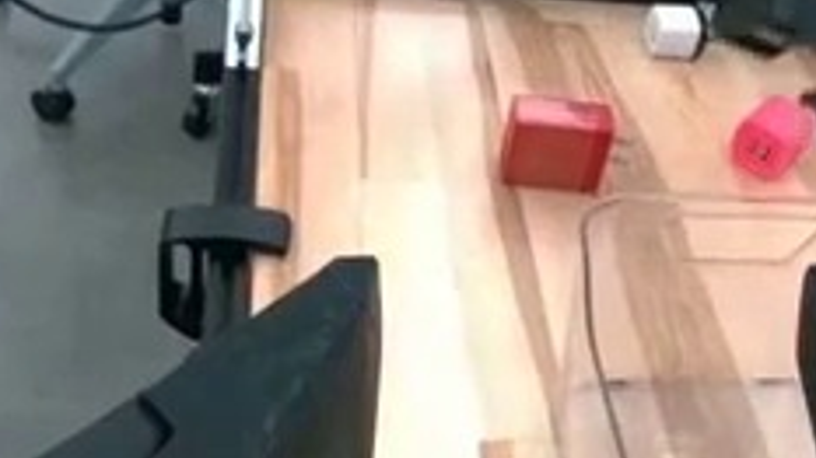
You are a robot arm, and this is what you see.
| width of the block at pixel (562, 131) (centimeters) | 5.8 |
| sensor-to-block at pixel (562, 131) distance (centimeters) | 62.2 |
